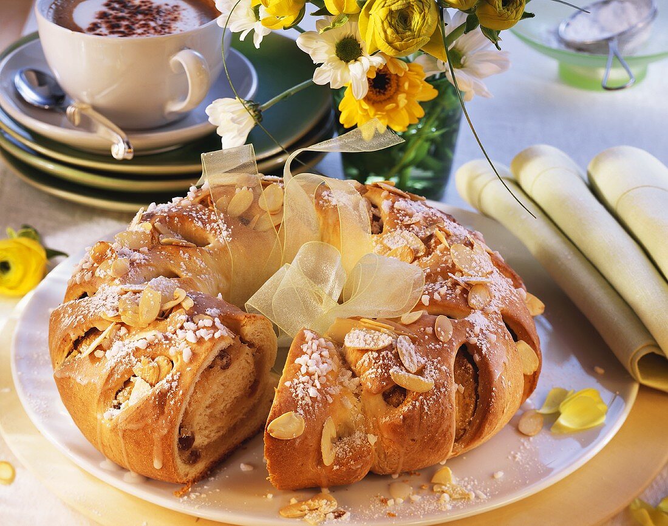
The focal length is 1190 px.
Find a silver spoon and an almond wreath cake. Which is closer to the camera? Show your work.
Silver spoon: pixel (57, 101), depth ≈ 74.8 cm
Almond wreath cake: pixel (330, 381), depth ≈ 52.0 cm
Compare the depths: 52.0 < 74.8
Closer to the camera: almond wreath cake
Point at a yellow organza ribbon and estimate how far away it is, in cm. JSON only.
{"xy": [311, 243], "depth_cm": 57.4}
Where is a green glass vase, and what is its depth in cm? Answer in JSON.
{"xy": [416, 150], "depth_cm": 70.7}
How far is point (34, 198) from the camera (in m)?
0.75
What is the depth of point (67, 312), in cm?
55.8
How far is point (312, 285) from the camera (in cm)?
56.1
